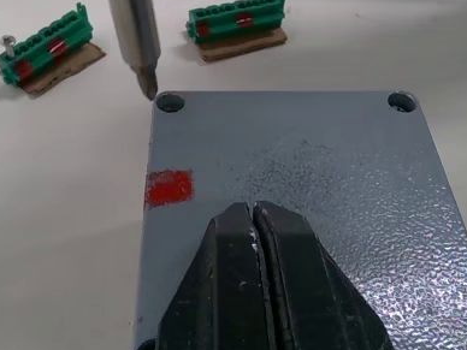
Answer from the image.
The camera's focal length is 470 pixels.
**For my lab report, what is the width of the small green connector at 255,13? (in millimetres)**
about 14 millimetres

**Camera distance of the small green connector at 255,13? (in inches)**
about 8.6 inches

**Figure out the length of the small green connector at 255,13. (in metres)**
about 0.047 metres

